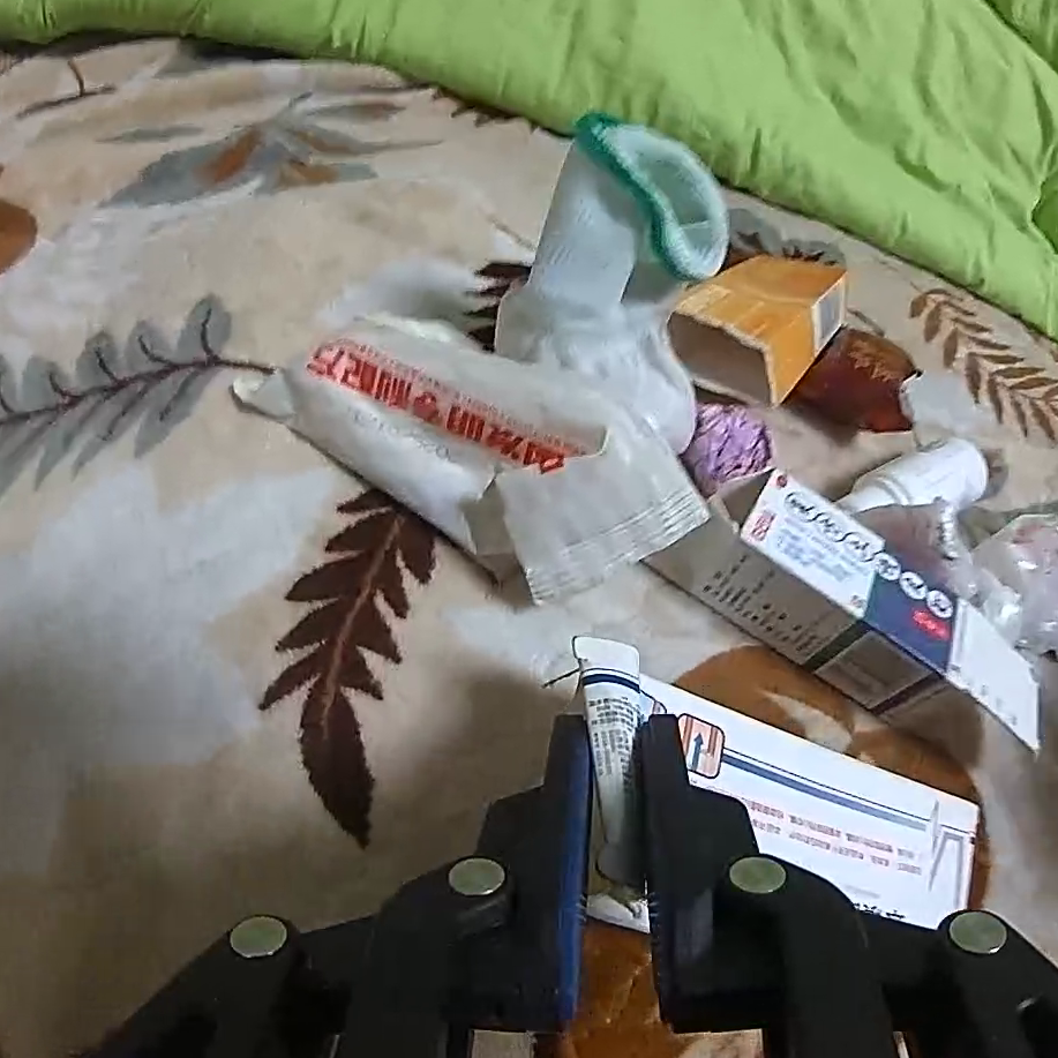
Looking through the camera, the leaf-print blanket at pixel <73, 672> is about 121 mm away.
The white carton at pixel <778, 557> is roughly 40 mm across.
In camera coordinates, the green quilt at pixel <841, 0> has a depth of 404 mm.
